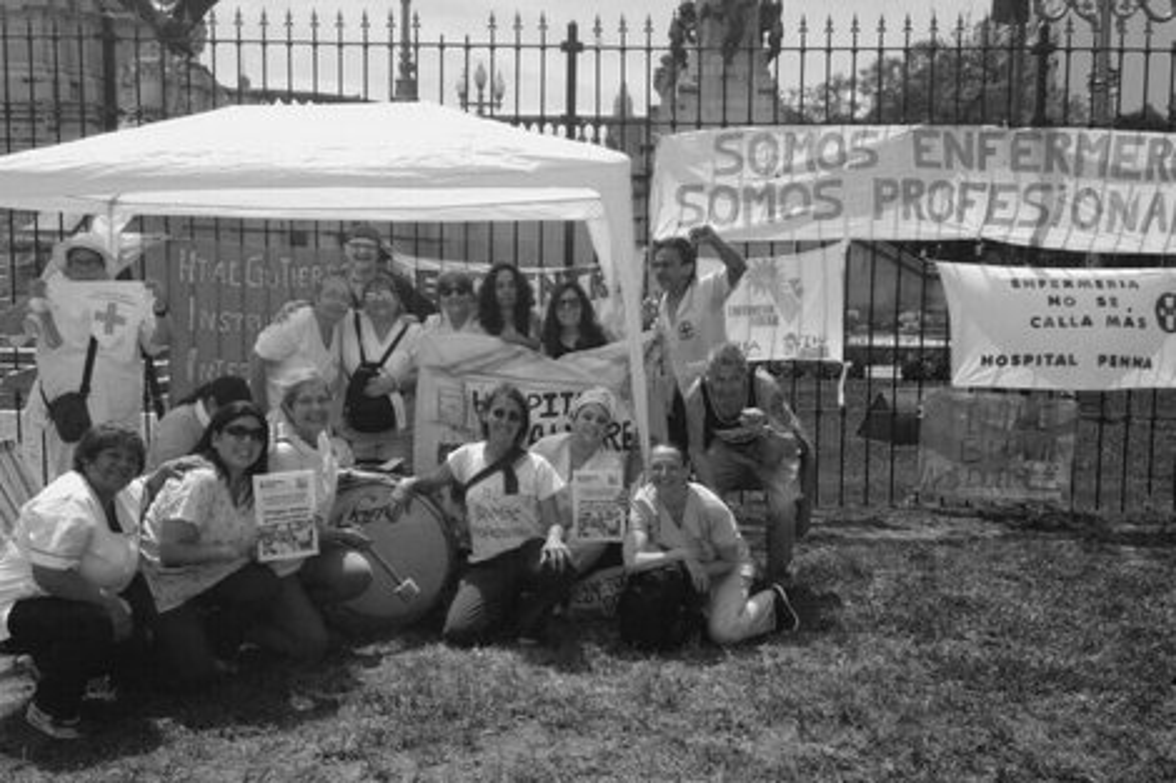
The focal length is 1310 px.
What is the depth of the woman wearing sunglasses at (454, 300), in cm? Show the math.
Opposite edges: (451, 270), (451, 330)
Actual size ≈ 30.7 cm
Size in pixels = 330 − 270 = 60 px
Depth = focal length × actual size / size in pixels = 1310 × 30.7 / 60 = 670.3 cm
